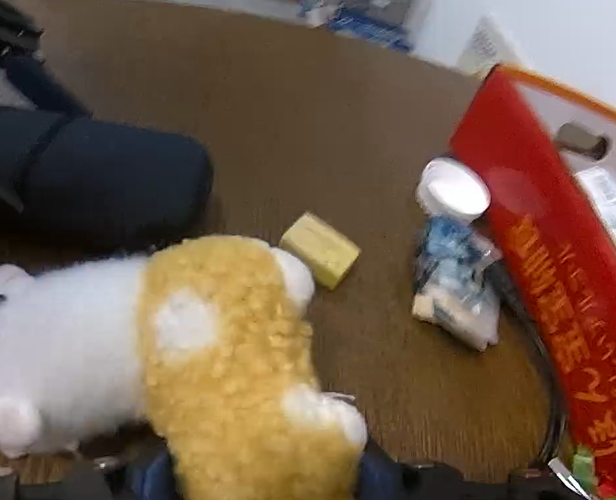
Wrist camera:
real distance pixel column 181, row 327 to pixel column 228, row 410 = 2.9 cm
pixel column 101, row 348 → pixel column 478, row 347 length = 16.7 cm
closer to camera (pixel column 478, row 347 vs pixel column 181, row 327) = pixel column 181, row 327
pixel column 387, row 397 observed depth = 19.4 cm
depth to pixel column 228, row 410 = 11.2 cm
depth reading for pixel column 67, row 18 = 30.1 cm
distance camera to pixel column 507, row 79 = 25.7 cm
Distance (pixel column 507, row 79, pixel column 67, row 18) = 29.5 cm
